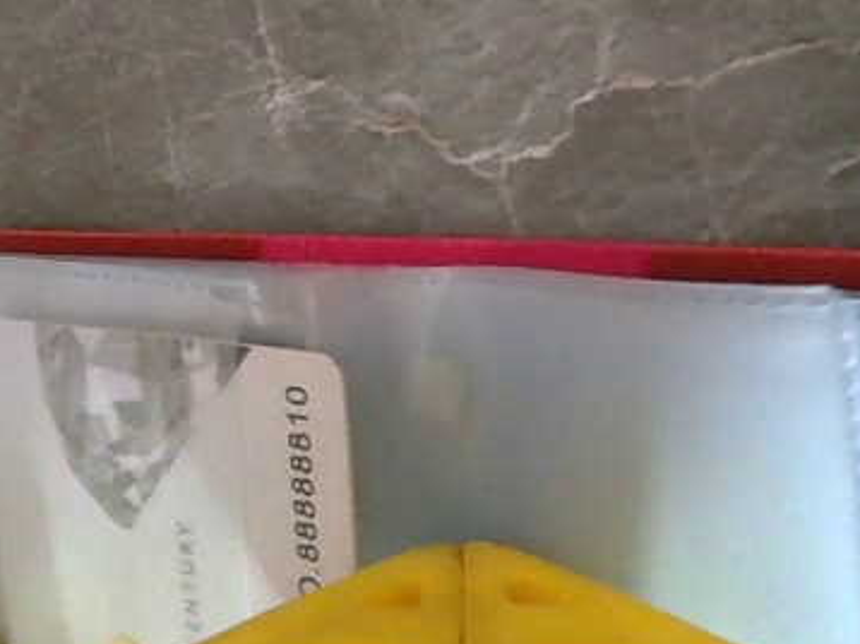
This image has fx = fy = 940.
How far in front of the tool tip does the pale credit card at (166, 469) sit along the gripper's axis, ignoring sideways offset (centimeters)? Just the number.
1.3

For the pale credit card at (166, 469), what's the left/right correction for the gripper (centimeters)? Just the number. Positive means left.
+3.3

